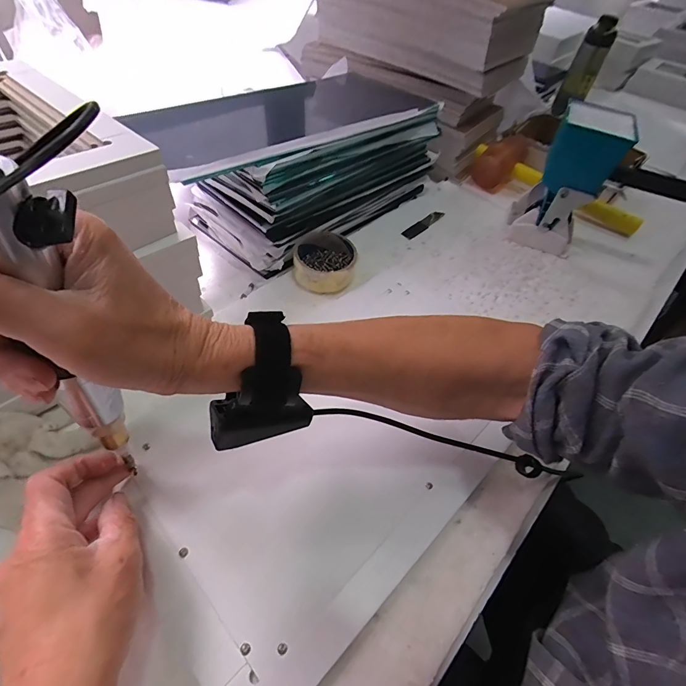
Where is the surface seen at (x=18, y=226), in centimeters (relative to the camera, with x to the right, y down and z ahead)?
(-12.0, -4.3, 14.1)

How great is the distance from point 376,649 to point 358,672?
1.9 cm

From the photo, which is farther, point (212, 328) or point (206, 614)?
point (206, 614)

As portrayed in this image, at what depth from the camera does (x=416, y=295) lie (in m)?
0.514

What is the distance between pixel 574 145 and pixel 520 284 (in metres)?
0.228

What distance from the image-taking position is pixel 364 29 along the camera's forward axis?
2.462 ft

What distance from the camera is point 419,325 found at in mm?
270

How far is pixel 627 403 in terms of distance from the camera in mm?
215

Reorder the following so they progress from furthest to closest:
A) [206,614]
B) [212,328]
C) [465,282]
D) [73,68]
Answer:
[73,68]
[465,282]
[206,614]
[212,328]

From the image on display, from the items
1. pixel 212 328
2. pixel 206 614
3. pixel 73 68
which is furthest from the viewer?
pixel 73 68

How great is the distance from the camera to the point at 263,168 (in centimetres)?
43.5

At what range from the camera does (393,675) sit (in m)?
0.266

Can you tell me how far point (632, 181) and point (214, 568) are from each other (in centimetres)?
70.4

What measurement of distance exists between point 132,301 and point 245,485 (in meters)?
0.199

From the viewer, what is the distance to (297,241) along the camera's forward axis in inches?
20.58

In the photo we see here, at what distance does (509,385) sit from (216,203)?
481 millimetres

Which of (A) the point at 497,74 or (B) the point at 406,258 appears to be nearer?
(B) the point at 406,258

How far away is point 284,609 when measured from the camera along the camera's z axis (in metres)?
0.273

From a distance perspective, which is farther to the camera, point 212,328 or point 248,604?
point 248,604

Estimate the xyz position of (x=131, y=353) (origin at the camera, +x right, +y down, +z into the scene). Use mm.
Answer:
(-98, 5, 176)

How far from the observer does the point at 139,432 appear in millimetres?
343

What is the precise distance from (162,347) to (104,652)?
0.542 feet

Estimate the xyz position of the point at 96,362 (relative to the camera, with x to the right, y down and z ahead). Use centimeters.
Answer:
(-10.7, 0.8, 16.5)
